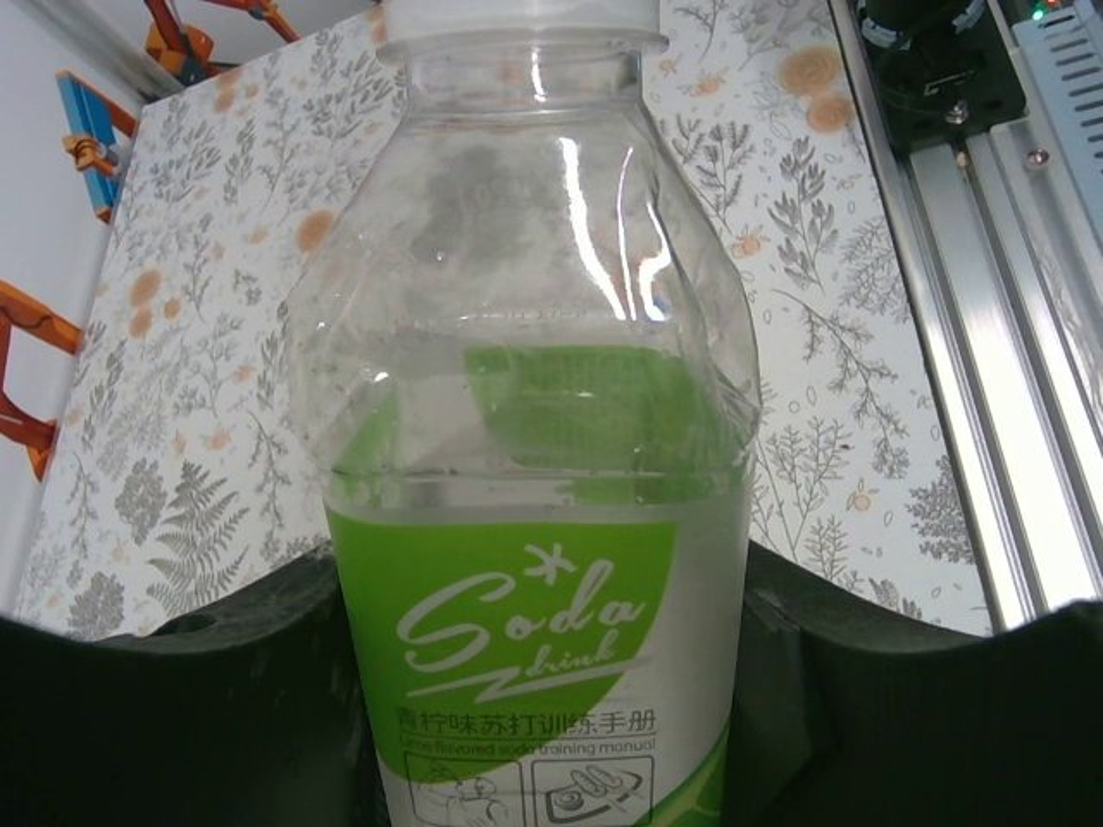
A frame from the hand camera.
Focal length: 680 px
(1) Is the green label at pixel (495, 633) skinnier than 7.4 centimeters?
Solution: Yes
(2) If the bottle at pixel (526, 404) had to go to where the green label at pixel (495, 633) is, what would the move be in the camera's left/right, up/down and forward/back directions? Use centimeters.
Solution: left 0.4 / down 2.7 / forward 0.0
